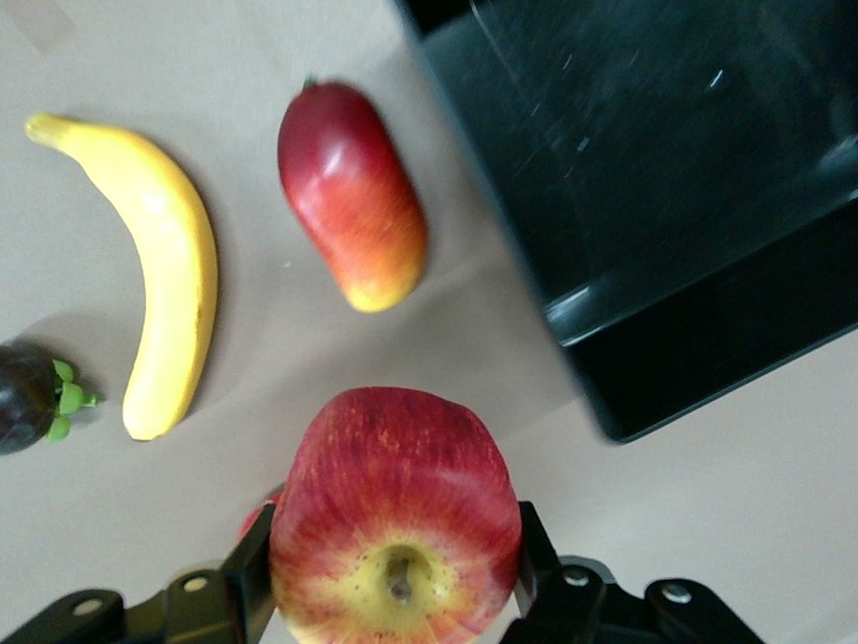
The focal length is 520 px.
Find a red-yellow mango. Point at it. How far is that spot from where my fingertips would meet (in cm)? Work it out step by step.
Where the fingertips would meet: at (400, 524), depth: about 16.4 cm
Red-yellow mango: at (351, 193), depth: about 25.0 cm
Forward = object depth - fingertip depth = 25.0 - 16.4 = 8.6 cm
Right of the fingertips: about -2.9 cm
Down from the fingertips: about -12.7 cm
Total distance = sqrt(forward^2 + right^2 + down^2) = sqrt(8.6^2 + (-2.9)^2 + (-12.7)^2) = 15.6 cm
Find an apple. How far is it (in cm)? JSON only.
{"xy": [397, 515], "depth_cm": 11.9}
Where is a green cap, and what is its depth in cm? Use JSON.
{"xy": [71, 399], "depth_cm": 30.9}
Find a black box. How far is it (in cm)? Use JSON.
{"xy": [644, 203], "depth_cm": 32.2}
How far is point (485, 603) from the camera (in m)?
0.13
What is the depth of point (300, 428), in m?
0.36
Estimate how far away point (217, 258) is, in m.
0.31
